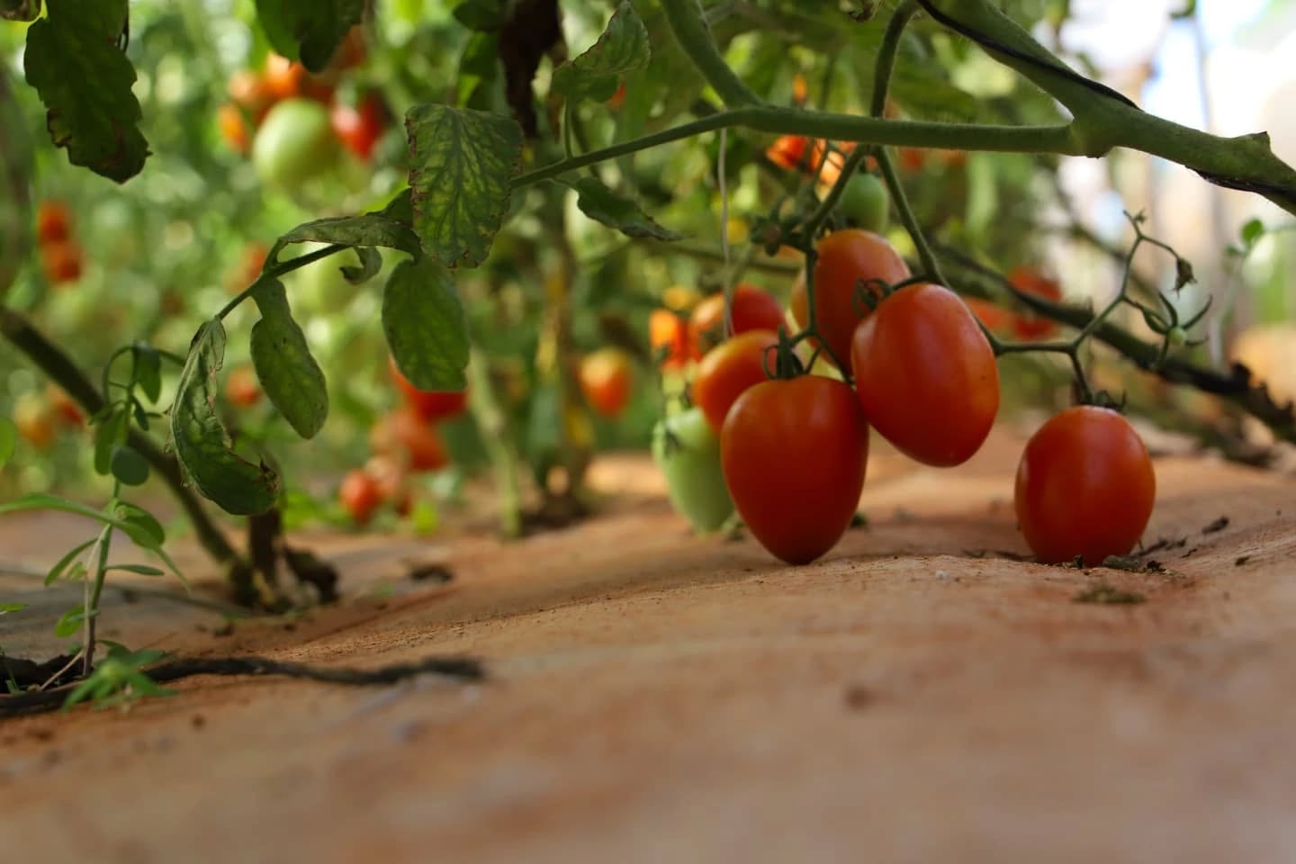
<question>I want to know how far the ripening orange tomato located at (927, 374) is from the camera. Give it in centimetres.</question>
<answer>55.8</answer>
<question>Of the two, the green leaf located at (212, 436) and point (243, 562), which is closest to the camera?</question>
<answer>green leaf located at (212, 436)</answer>
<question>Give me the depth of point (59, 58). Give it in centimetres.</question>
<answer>56.6</answer>
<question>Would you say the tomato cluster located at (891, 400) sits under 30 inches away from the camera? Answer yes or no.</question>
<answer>yes</answer>
